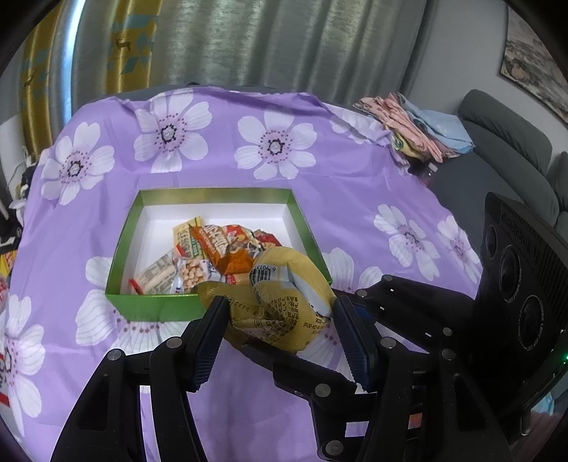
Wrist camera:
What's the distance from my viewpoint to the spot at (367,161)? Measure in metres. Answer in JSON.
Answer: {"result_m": 0.613}
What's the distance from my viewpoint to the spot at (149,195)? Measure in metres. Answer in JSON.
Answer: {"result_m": 0.311}
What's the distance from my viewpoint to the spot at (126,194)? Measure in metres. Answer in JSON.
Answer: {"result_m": 0.377}
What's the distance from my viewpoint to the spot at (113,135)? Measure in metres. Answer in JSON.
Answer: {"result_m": 0.385}
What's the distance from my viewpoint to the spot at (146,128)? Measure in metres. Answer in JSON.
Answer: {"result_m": 0.401}
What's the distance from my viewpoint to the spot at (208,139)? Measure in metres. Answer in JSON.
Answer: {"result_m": 0.504}
